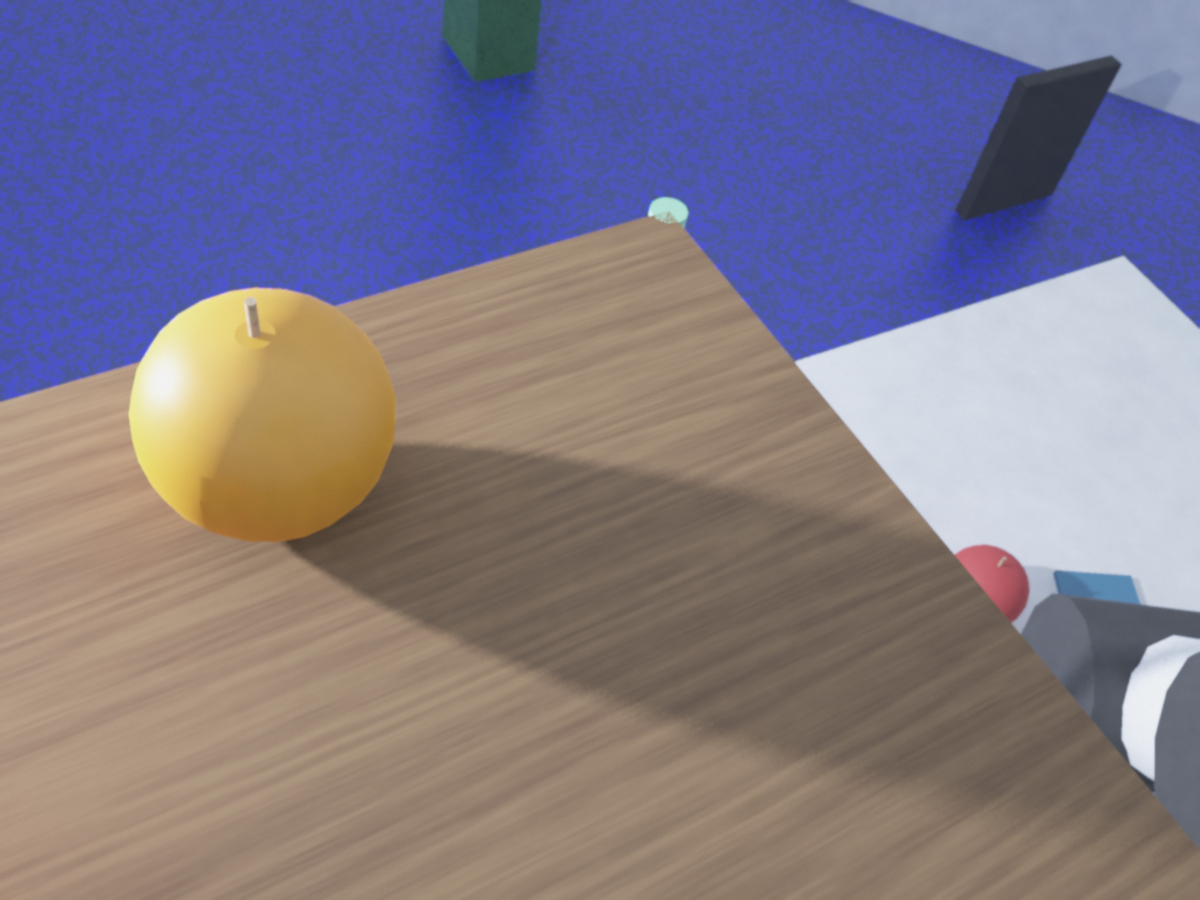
Looking at this photo, is the point at (x=1109, y=651) or the point at (x=985, y=566) farther from where the picture was taken? Answer: the point at (x=985, y=566)
Roughly how far is the point at (x=606, y=712) from the point at (x=1085, y=545) in the actual scene? Answer: 0.797m
What is the distance between the point at (x=243, y=565) and the point at (x=1151, y=806), measured point to point? Answer: 0.224m
If I'm looking through this camera, how far away is the point at (x=606, y=712)? Answer: 0.280m
Let me know the depth of the point at (x=1085, y=545). Answer: 0.973m
How far from the point at (x=985, y=566) is the point at (x=1109, y=651)? Answer: 0.237m
I'd like the distance from the camera to the point at (x=1151, y=806). Answer: 0.282m
